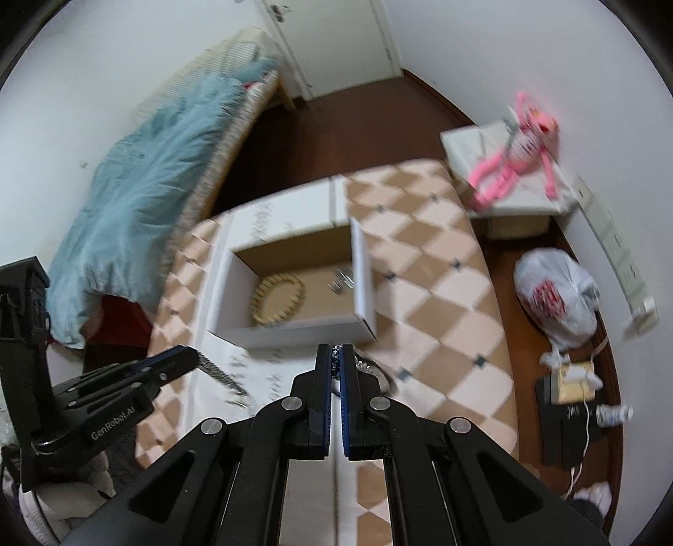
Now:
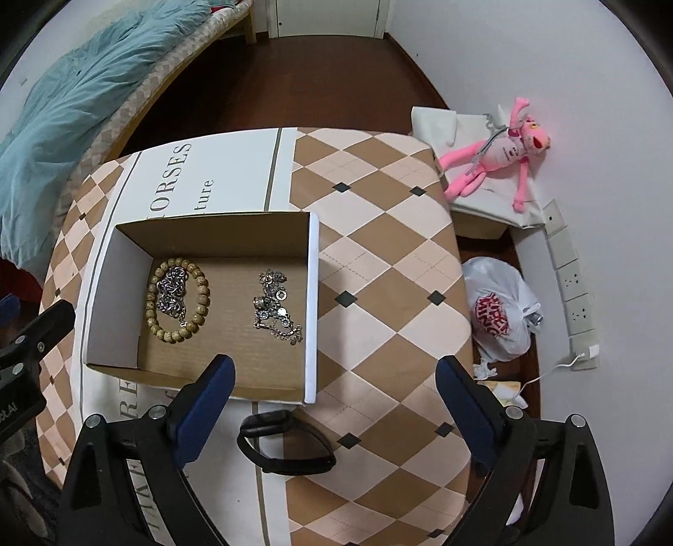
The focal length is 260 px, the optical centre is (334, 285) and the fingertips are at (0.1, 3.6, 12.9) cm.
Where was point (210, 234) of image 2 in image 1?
[296, 249]
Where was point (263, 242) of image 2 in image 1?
[331, 249]
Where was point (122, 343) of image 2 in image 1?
[240, 332]
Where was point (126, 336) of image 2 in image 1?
[242, 328]
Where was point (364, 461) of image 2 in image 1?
[418, 391]
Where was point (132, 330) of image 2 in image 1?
[245, 325]
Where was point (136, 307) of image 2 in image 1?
[247, 310]
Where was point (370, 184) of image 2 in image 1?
[399, 201]
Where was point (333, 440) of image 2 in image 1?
[392, 375]
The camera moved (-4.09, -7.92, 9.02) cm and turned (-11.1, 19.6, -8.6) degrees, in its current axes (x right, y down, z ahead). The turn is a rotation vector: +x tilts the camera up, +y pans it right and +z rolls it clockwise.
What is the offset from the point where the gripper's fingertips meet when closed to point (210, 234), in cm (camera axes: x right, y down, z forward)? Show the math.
Match in image 1: (296, 249)
Lens distortion: small
Without the rotation = (296, 249) rotated by (11.1, -19.6, 8.6) degrees = (203, 174)
Shift in y = 174 - 234 = -60 px
Pixels from centre = 174 - 285 = -111 px
Depth = (focal length * move down - pixels from centre * move ahead) / shift = (260 * (-7.92) - (-111) * 9.02) / (-60) = (-2059.2 - (-1001.22)) / (-60) = -1057.98 / (-60) = 17.6 cm
Right of the camera ~ -9.2 cm
Down from the camera ~ -3.9 cm
Offset = (right, down, depth) - fingertips = (-9.2, -3.9, 17.6) - (0.1, 3.6, 12.9) = (-9.3, -7.5, 4.7) cm
Between the fingers? no
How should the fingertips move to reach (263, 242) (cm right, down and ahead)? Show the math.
Match in image 1: (331, 249)
Lens distortion: small
Without the rotation = (331, 249) rotated by (11.1, -19.6, 8.6) degrees = (246, 184)
Shift in y = 184 - 242 = -58 px
Pixels from centre = 184 - 285 = -101 px
Depth = (focal length * move down - pixels from centre * move ahead) / shift = (260 * (-7.92) - (-101) * 9.02) / (-58) = (-2059.2 - (-911.02)) / (-58) = -1148.18 / (-58) = 19.8 cm
Right of the camera ~ -5.6 cm
Down from the camera ~ -3.5 cm
Offset = (right, down, depth) - fingertips = (-5.6, -3.5, 19.8) - (0.1, 3.6, 12.9) = (-5.7, -7.1, 6.9) cm
Between the fingers? no
